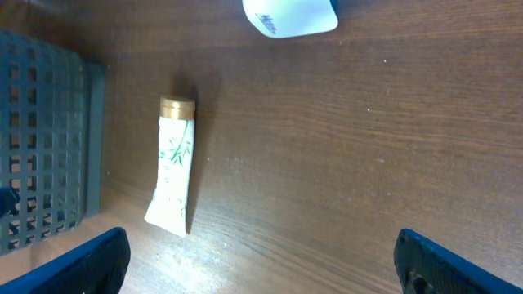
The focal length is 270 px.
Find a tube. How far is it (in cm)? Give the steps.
Pixel: (167, 205)
Edge pixels: (165, 229), (176, 97)
Size in pixels = sqrt((176 - 165)**2 + (229 - 97)**2) = 132 px
Physical size ~ 20.2 cm
Depth = focal length * physical size / size in pixels = 270 * 20.2 / 132 = 41.3 cm
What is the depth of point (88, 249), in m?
0.07
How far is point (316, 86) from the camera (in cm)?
30.0
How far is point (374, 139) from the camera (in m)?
0.27
